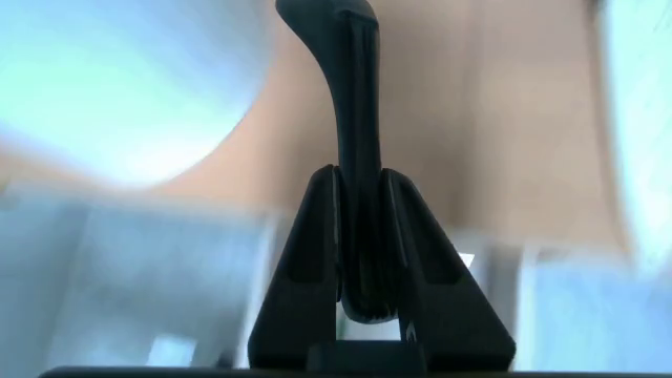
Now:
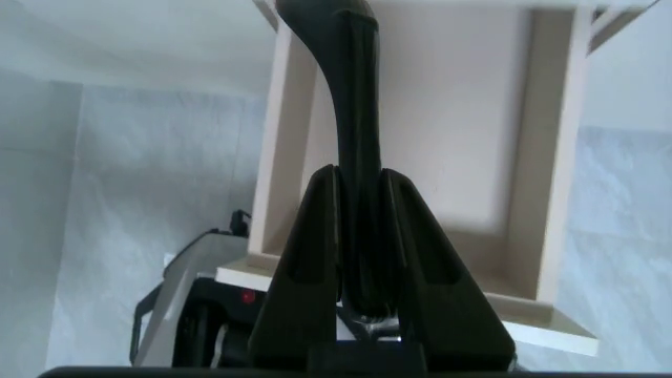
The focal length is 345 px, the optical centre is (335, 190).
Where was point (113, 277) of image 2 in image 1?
out of view
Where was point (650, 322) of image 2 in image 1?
out of view
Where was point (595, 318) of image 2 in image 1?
out of view
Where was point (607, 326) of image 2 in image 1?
out of view
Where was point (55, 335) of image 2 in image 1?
out of view
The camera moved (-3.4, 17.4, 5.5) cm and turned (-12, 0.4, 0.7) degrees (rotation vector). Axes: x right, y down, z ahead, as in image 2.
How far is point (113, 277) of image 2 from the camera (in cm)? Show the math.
In image 1: out of view, so can't triangulate
Depth ≈ 113.6 cm
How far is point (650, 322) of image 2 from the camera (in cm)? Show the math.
In image 1: out of view, so can't triangulate
Depth ≈ 82.6 cm
